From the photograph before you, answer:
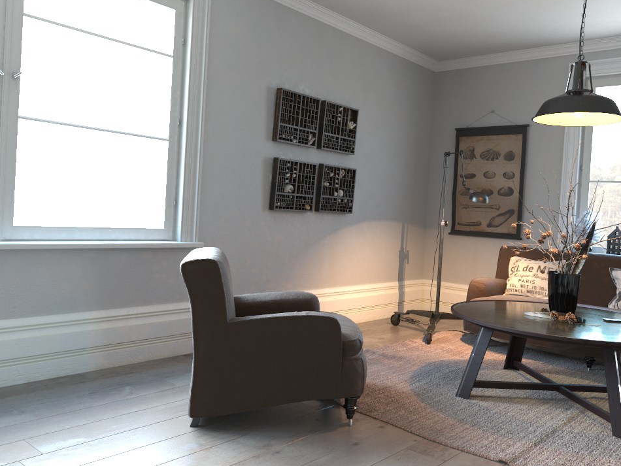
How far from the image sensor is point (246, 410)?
2.72 metres

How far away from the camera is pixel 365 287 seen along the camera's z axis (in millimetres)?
5602

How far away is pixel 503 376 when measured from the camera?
12.6 ft

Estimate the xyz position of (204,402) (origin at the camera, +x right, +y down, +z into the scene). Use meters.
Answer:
(-0.49, 0.78, 2.68)

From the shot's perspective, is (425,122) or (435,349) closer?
(435,349)

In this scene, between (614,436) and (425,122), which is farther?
(425,122)

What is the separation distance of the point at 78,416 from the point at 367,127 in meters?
3.69

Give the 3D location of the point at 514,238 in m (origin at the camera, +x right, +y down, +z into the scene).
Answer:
(2.01, 0.05, 5.73)

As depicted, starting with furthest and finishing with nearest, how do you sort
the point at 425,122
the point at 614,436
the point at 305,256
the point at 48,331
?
1. the point at 425,122
2. the point at 305,256
3. the point at 48,331
4. the point at 614,436

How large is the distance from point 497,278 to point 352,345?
2757 mm

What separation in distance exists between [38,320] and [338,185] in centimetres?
271

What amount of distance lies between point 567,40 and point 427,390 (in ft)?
12.1

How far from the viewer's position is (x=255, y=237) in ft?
14.8

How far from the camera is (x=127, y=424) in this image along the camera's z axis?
8.87 ft

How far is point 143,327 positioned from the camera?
375 centimetres

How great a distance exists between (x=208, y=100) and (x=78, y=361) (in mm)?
1923

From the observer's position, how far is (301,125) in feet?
15.5

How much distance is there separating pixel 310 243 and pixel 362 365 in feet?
7.36

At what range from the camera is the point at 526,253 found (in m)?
5.09

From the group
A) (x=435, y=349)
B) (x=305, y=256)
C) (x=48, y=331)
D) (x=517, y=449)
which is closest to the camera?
(x=517, y=449)

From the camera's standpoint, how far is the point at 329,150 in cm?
504

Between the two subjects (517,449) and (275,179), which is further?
(275,179)

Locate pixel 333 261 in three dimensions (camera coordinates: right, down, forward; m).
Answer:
(0.21, 0.25, 5.24)
